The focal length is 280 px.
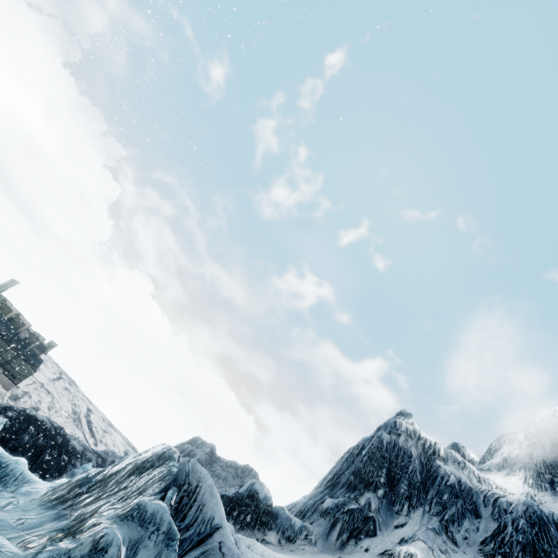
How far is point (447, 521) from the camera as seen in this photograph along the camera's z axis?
15.2m

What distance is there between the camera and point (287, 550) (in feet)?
43.6

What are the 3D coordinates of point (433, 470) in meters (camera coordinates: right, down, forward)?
(10.44, 12.91, 18.83)

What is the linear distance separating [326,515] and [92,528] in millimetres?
16626

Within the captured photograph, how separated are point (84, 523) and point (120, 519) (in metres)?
0.47

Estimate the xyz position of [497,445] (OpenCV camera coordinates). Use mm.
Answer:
(21735, 16616, 27766)

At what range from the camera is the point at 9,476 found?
5.35 metres

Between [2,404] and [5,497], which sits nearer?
[5,497]

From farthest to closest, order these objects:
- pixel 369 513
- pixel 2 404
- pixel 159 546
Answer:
pixel 2 404, pixel 369 513, pixel 159 546

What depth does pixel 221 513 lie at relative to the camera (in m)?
5.44

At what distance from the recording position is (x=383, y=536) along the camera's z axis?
1436 centimetres

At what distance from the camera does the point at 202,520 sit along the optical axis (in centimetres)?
488

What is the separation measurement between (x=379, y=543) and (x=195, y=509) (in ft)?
46.7

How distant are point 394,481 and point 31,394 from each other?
130ft

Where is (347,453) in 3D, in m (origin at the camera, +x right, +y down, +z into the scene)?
(5.42, 13.84, 22.09)

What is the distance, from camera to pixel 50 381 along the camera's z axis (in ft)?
139

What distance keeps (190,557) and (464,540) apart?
57.7 feet

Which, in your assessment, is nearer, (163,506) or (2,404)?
(163,506)

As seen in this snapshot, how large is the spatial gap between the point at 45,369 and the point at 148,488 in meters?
54.4

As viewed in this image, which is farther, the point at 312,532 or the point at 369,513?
the point at 369,513

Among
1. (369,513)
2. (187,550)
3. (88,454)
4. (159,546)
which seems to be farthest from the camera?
(88,454)

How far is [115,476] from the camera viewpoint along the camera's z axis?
5527 mm

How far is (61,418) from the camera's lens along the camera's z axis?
1428 inches
